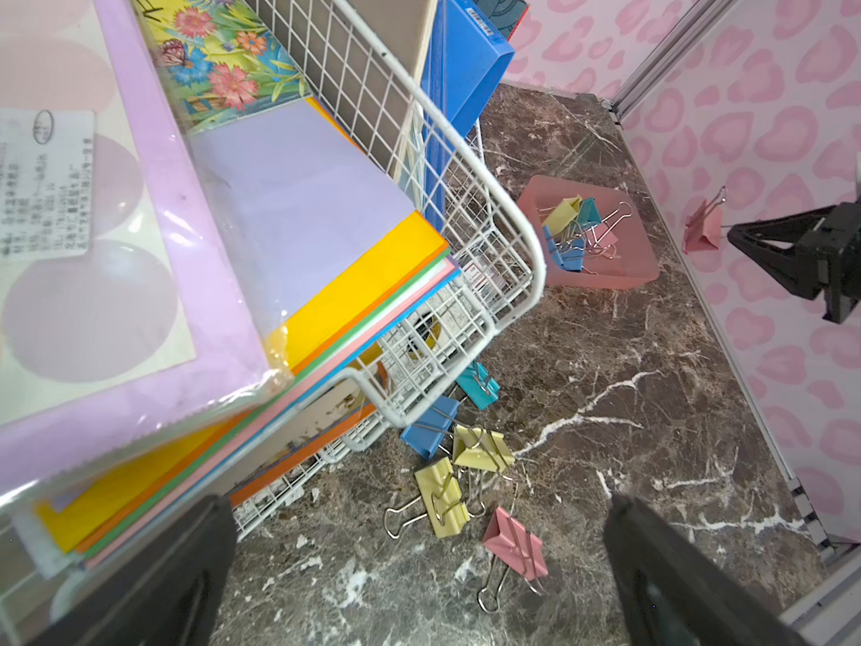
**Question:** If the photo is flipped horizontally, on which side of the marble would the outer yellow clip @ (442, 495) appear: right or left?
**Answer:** Right

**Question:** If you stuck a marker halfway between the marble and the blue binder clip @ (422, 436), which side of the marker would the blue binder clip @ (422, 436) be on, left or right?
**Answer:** Left

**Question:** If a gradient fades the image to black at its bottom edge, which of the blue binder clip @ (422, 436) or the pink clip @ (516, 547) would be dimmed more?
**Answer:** The pink clip

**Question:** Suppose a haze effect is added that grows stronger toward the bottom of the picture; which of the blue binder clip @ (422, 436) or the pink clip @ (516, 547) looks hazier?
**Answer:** The pink clip

